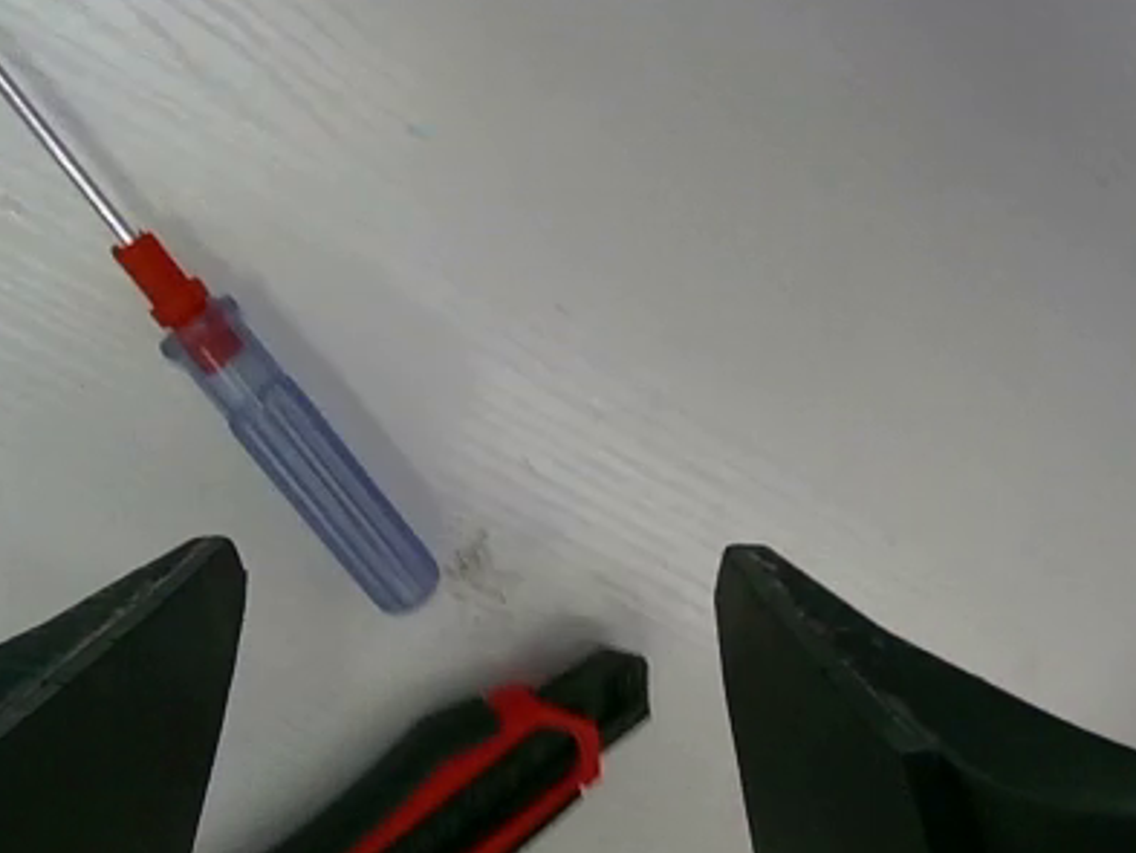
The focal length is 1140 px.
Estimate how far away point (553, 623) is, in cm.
23.8
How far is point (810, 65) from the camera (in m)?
0.231
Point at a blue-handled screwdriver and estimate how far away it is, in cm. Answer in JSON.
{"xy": [276, 420], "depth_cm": 20.7}
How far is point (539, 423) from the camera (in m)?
0.230
